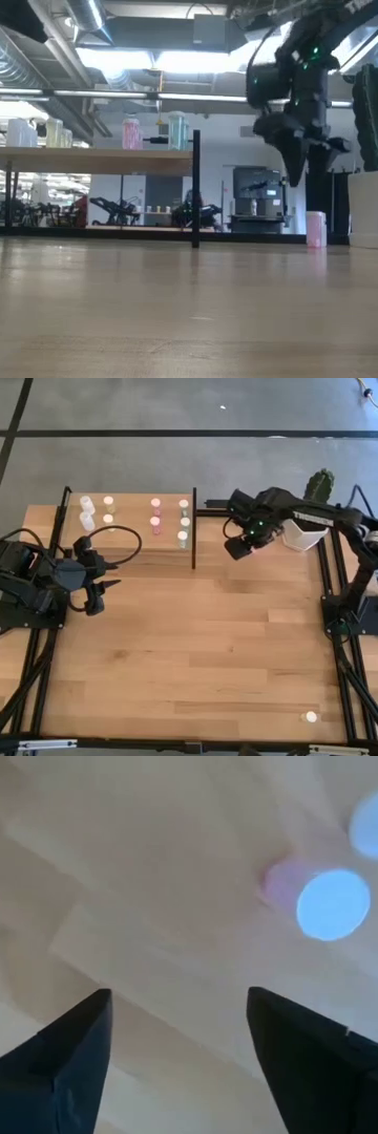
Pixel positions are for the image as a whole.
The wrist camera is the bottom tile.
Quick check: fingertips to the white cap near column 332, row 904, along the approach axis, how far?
3.0 cm

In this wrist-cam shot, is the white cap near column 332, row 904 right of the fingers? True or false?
true

